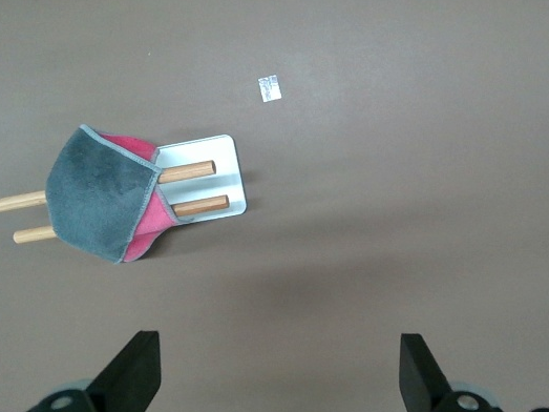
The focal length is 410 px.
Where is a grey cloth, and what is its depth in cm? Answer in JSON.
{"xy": [100, 186], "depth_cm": 41.4}
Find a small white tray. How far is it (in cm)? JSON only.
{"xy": [216, 149], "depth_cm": 53.2}
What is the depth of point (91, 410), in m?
0.101
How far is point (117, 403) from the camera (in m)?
0.117
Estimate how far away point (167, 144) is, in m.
0.536
